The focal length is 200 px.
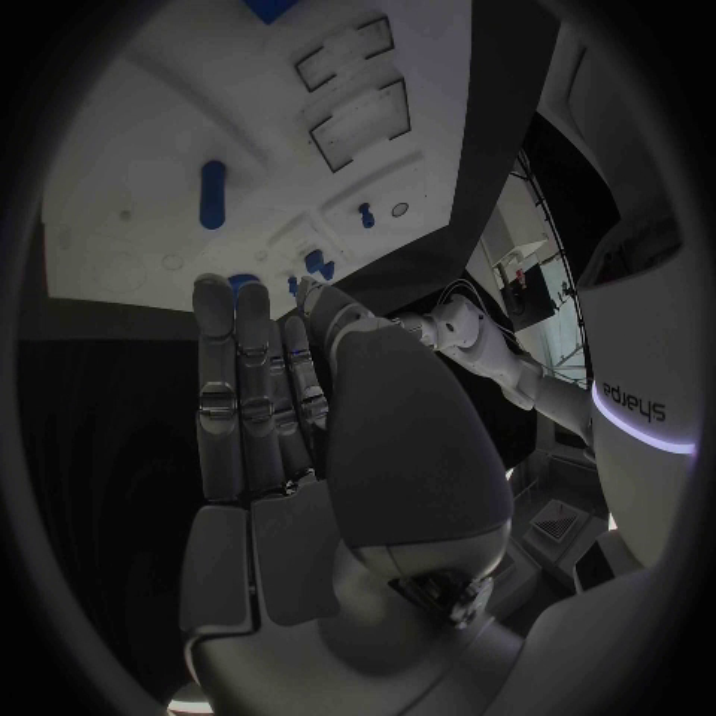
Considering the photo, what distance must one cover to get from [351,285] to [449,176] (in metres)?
0.237

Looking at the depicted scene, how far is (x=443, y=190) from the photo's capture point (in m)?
0.201

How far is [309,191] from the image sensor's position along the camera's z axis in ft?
0.514

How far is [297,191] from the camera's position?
15.2 centimetres

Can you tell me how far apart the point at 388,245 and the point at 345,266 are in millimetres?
72

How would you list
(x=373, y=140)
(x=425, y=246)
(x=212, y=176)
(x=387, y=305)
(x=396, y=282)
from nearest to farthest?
1. (x=212, y=176)
2. (x=373, y=140)
3. (x=425, y=246)
4. (x=396, y=282)
5. (x=387, y=305)

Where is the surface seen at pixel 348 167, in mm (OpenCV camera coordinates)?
(-4, -132, 145)

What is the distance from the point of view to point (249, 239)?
17.5cm

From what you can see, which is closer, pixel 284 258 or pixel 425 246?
pixel 284 258

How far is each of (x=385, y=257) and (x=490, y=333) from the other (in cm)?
27.6

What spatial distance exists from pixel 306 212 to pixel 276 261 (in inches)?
2.81

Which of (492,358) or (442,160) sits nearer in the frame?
(442,160)

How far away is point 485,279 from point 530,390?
1332 millimetres

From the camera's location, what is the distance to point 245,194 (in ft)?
0.392

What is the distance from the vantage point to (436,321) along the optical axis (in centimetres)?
38.5

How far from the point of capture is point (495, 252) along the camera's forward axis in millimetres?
1295

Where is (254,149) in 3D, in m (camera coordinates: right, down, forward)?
(-0.067, -0.114, 0.099)

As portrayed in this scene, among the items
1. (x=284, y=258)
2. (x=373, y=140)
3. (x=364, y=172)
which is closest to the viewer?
(x=373, y=140)

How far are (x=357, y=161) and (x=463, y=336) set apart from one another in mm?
328

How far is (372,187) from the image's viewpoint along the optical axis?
16.8cm

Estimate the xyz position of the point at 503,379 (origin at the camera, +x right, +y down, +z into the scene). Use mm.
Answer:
(384, 45, 426)

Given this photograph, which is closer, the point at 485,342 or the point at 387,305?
the point at 485,342

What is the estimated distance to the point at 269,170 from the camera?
0.401ft
